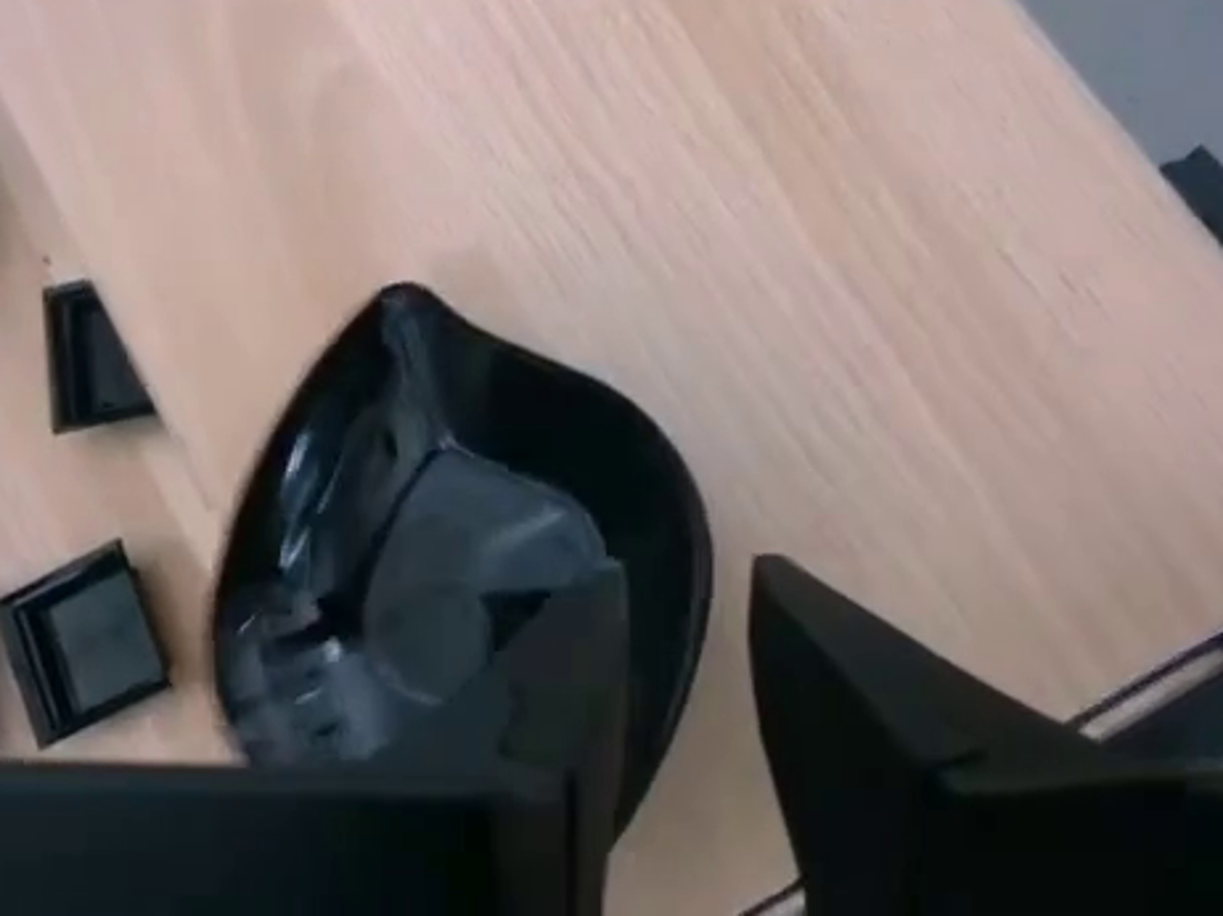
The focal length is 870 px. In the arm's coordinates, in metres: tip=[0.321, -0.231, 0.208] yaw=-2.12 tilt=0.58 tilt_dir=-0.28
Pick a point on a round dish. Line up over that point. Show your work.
Round dish: pixel (461, 586)
Going straight down, the gripper lands at: (703, 600)
Error right in the picture: about -0.038 m
Error up in the picture: about 0.001 m
Picture right, in the arm's axes = (cos(yaw), sin(yaw)) = (cos(-2.12), sin(-2.12)) = (-0.522, -0.853)
Picture up, in the arm's axes = (-sin(yaw), cos(yaw)) = (0.853, -0.522)
Move = error right * picture right + error up * picture up = -0.038 * (-0.522, -0.853) + 0.001 * (0.853, -0.522) = (0.021, 0.032) m
Goal = tip + move = (0.321, -0.231) + (0.021, 0.032) = (0.342, -0.199) m
Distance to move = sqrt(0.021^2 + 0.032^2) = 0.038 m
Lined up before moving (within 0.02 m)? 0.038 >= 0.02, so no
